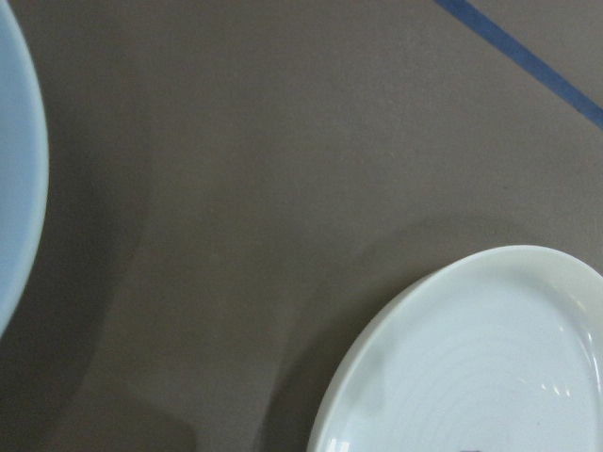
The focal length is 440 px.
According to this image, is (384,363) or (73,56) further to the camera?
(384,363)

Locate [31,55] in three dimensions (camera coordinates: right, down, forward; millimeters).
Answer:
(-76, -51, 126)

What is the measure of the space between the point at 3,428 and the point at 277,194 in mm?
106

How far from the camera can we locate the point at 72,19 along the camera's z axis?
0.130 meters

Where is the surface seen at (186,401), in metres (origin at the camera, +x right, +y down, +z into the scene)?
(-0.037, 0.054, 0.142)

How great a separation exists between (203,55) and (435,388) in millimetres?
149

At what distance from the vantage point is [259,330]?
0.152m

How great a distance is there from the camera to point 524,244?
0.653 feet

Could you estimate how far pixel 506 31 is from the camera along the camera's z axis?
0.196m

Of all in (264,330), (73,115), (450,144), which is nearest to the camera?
(73,115)

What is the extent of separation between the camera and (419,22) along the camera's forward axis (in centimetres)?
17.8

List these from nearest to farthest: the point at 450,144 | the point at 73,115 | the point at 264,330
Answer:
the point at 73,115 → the point at 264,330 → the point at 450,144

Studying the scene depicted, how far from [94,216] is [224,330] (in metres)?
0.054

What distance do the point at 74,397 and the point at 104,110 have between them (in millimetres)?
85

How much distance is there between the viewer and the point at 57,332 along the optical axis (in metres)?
0.128

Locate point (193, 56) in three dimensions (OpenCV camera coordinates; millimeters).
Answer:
(-35, -58, 144)

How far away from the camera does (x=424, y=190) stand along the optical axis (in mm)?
179

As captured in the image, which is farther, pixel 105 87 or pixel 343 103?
pixel 343 103

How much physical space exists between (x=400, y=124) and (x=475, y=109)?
3.9 cm

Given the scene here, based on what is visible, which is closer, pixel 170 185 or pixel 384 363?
pixel 170 185

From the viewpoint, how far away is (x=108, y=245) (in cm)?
13.3

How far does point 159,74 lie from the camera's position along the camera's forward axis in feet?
0.459
